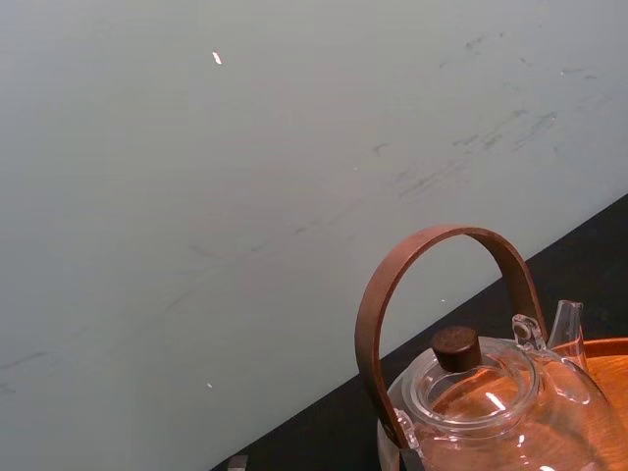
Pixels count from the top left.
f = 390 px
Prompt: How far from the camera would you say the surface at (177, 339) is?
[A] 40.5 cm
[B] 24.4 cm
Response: A

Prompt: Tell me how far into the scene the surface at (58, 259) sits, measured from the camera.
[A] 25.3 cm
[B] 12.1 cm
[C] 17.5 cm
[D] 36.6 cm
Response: D

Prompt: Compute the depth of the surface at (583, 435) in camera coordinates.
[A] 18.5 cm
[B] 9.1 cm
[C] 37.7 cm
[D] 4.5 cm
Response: A

